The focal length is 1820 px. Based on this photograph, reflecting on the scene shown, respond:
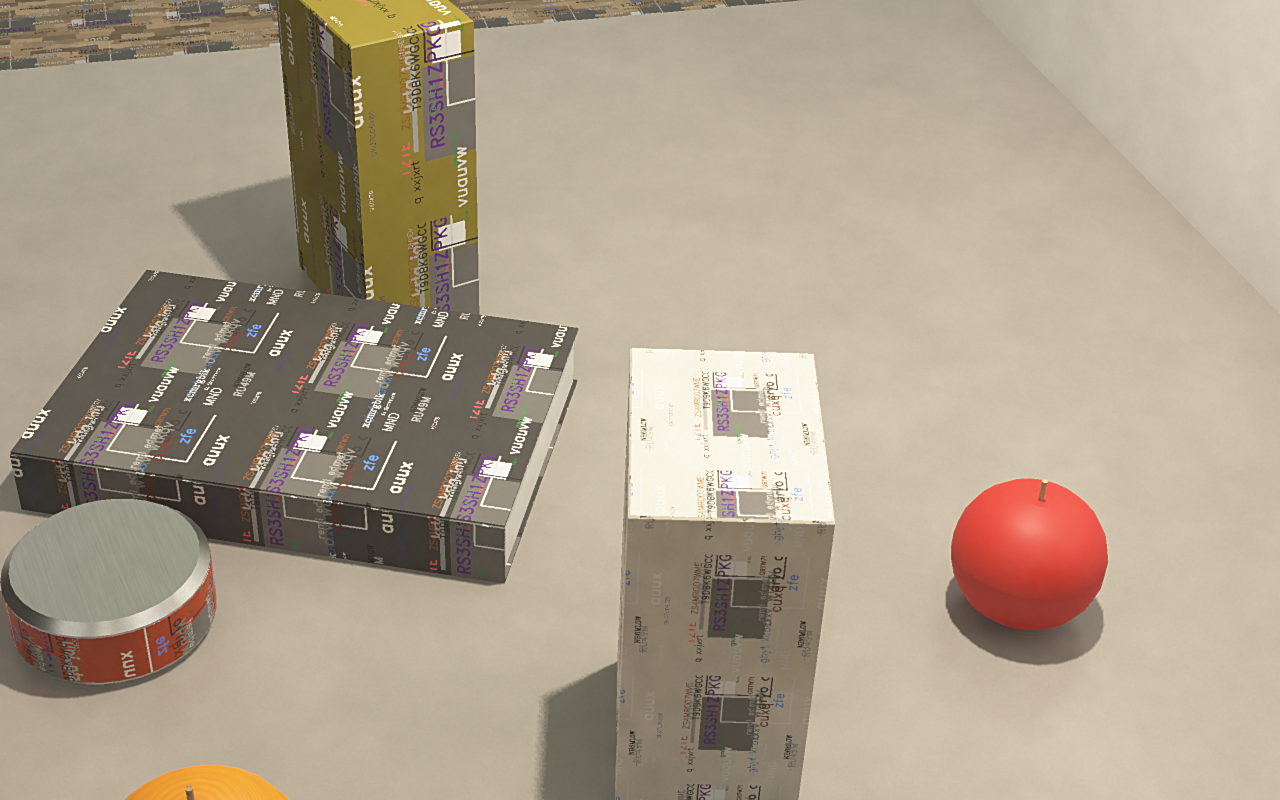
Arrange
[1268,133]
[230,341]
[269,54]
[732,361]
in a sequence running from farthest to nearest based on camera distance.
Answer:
[269,54]
[1268,133]
[230,341]
[732,361]

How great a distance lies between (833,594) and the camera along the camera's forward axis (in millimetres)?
808

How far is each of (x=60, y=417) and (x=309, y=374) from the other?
11.5 centimetres

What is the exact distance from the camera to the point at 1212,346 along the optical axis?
3.199 ft

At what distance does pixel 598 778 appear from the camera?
0.717 metres

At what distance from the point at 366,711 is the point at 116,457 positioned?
0.175 metres

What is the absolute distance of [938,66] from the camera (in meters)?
1.232

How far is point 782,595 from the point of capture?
0.616 m

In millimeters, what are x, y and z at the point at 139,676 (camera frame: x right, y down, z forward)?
(-205, 113, 746)

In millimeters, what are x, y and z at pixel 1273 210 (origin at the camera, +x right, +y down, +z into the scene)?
(347, -104, 997)

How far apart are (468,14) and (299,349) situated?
2.254 metres

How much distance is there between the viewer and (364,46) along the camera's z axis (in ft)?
2.769

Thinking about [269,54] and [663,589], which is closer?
[663,589]

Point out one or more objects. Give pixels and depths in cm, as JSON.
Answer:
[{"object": "book", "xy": [310, 422], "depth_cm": 83.9}]

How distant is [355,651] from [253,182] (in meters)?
0.402

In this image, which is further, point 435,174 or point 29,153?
point 29,153

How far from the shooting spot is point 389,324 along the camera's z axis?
0.905 m

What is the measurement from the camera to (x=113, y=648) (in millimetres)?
732
